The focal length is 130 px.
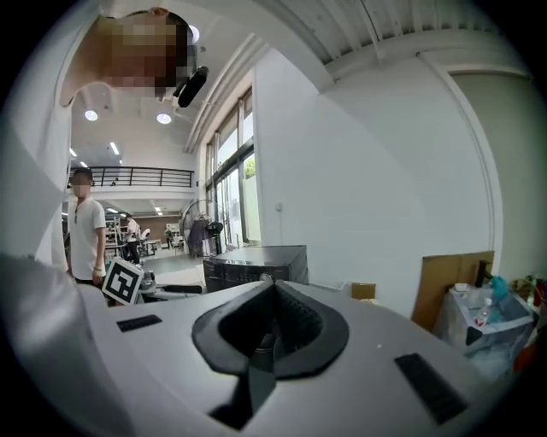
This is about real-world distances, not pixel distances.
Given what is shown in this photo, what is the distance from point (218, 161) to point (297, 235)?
3756mm

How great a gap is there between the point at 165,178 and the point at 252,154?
4231 millimetres

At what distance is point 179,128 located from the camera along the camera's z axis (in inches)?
164.81

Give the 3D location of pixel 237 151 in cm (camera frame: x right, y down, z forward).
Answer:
(-85.6, -148.5, 266.5)

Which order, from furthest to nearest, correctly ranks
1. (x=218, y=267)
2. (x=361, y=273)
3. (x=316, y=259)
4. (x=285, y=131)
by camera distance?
(x=285, y=131)
(x=316, y=259)
(x=361, y=273)
(x=218, y=267)

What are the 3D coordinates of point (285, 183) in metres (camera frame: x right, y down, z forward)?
(0.113, -0.394, 1.454)

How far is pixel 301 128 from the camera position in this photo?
1.243 meters

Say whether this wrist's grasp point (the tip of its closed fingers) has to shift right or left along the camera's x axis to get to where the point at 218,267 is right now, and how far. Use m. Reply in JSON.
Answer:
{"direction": "left", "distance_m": 0.319}

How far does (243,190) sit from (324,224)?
6.564ft

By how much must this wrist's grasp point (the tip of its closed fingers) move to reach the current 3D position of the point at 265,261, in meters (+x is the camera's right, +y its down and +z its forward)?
(-0.044, 0.179, 0.544)

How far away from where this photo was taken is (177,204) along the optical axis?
4936 mm

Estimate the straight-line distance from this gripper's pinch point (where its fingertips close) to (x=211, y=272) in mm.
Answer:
773

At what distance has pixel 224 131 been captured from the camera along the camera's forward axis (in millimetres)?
3630

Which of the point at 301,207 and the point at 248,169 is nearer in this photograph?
the point at 301,207

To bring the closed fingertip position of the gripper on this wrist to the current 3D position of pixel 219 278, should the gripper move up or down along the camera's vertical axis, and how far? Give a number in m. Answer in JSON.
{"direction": "down", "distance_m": 0.308}

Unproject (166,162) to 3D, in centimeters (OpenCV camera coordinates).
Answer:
(-440.5, -221.6, 407.4)

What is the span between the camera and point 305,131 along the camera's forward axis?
121.2 centimetres

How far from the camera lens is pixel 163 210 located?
4788 mm

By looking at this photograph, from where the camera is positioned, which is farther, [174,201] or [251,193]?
[174,201]

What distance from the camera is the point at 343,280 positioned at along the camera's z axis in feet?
3.308

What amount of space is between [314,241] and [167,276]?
3.260 m

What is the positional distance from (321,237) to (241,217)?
190.5 cm

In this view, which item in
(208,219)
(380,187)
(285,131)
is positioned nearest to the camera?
(380,187)

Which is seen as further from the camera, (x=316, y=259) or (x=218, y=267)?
(x=316, y=259)

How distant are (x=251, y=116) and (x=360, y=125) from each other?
2.584 m

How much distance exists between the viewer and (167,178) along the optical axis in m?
4.190

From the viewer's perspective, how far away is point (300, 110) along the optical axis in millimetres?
1226
